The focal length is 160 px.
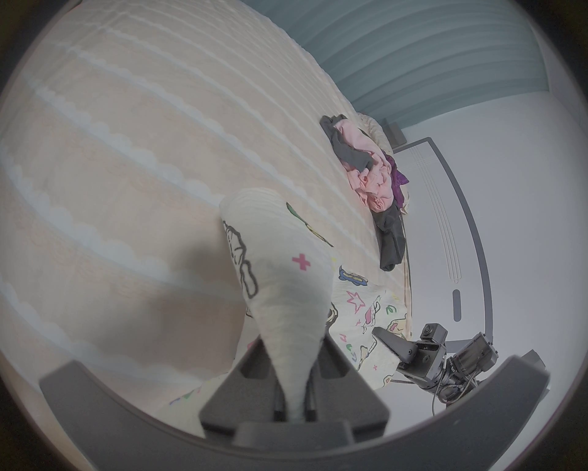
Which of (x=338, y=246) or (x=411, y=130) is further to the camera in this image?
(x=411, y=130)

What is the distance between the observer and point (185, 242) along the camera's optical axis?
116 mm

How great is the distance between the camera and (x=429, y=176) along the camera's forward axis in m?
0.852

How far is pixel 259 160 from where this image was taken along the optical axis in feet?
0.622

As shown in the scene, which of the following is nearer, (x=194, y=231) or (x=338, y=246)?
(x=194, y=231)

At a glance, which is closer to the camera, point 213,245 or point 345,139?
point 213,245

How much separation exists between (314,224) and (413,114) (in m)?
1.780

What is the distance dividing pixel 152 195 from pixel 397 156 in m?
1.543

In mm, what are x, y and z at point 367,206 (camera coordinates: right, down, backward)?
(238, -94, -475)

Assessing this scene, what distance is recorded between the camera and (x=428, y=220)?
783 mm

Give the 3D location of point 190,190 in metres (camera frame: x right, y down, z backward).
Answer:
(-0.092, -0.041, -0.125)

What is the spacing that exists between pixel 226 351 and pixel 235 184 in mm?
163

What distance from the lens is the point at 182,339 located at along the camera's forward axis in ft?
0.310

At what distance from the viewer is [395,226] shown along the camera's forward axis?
43.1 cm

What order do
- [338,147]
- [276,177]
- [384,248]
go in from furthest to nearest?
[384,248] → [338,147] → [276,177]

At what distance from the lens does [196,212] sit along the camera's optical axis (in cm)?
12.6

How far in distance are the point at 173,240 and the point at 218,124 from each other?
0.471ft

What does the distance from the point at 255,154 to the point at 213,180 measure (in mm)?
73

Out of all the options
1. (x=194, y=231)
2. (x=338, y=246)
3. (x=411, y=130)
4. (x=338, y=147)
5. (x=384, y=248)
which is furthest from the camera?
(x=411, y=130)

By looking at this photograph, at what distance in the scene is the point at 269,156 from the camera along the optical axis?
0.666 feet

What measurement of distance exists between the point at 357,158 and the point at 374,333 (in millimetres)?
393

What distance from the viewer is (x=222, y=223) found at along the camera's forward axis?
14.3 cm

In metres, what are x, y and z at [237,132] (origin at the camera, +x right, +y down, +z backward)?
(-0.070, -0.129, -0.172)
